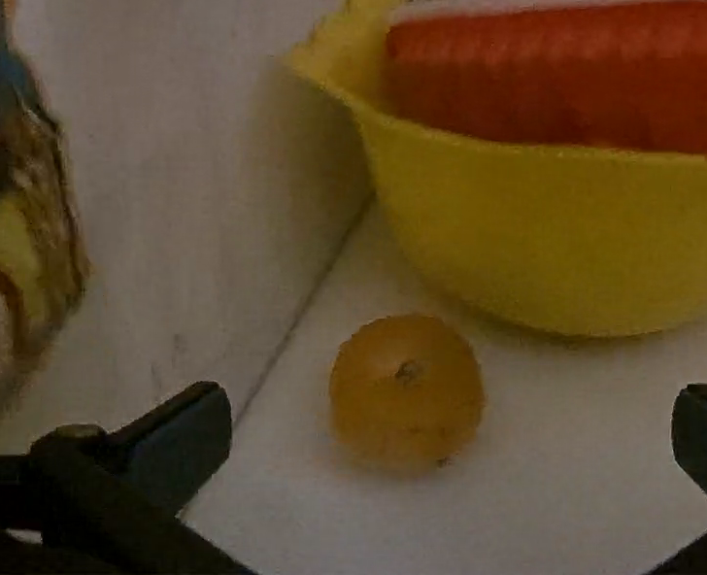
[request] depth from camera for the surface at (x=303, y=280)
[reply] It's roughly 28.2 centimetres from the lens.
[request] depth from camera for the surface at (x=393, y=347)
[reply] It's roughly 20.9 centimetres from the lens.
[request] depth from camera for the surface at (x=270, y=372)
[reply] It's roughly 25.7 centimetres from the lens.
[request] depth from camera for the surface at (x=618, y=204)
[reply] It's roughly 17.7 centimetres from the lens.
[request] depth from camera for the surface at (x=508, y=187)
[reply] It's roughly 18.8 centimetres from the lens.
